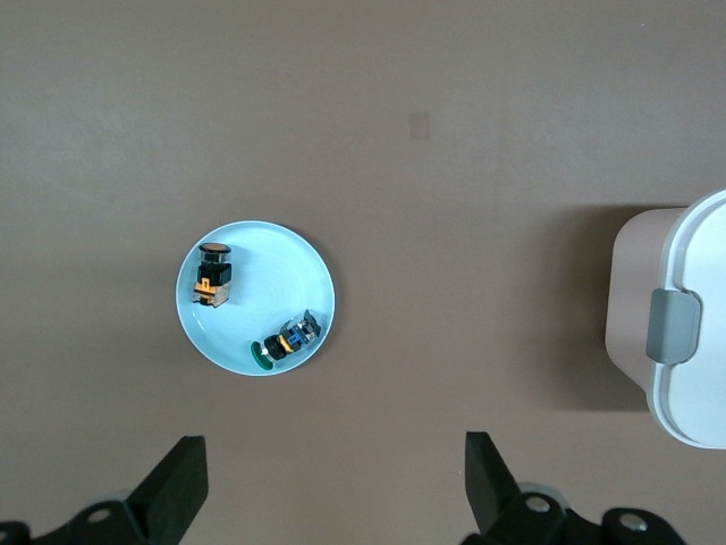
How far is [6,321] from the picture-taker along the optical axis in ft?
1.764

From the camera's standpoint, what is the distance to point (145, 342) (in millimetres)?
541

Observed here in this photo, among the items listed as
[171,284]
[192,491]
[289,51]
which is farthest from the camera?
[171,284]

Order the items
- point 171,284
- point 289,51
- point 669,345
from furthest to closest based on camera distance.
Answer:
point 171,284
point 289,51
point 669,345

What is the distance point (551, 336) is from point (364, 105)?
13.89 inches

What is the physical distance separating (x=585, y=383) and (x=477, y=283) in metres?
0.190

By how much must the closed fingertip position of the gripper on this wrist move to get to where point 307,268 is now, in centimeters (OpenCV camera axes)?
(-5.9, -7.3, 35.6)

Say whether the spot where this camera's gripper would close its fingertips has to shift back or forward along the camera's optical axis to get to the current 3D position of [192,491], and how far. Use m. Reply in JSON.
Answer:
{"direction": "back", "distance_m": 0.027}

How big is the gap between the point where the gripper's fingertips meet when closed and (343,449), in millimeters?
429

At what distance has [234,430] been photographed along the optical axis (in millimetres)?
560

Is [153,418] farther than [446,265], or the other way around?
[153,418]

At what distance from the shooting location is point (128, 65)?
19.11 inches

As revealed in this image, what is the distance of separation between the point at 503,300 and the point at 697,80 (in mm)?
322

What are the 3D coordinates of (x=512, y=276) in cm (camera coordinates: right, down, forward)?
(17.3, -0.1, 52.3)

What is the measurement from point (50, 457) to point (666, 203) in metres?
0.827

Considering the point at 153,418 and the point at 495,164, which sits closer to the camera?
the point at 495,164

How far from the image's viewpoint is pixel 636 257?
1.444 feet

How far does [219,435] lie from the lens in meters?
0.561

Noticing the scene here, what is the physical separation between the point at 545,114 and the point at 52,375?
672 mm

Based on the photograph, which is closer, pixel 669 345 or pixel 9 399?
pixel 669 345

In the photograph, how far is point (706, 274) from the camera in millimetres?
364

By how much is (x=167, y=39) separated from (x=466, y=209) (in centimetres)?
38.4

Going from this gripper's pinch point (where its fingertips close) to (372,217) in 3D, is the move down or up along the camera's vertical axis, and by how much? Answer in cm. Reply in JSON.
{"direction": "up", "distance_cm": 13.2}

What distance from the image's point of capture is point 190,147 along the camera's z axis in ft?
1.640

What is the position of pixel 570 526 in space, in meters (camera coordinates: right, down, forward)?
(0.046, 0.057, 0.099)

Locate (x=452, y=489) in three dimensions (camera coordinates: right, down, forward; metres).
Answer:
(0.112, 0.278, 0.572)

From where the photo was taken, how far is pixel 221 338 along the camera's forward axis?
537mm
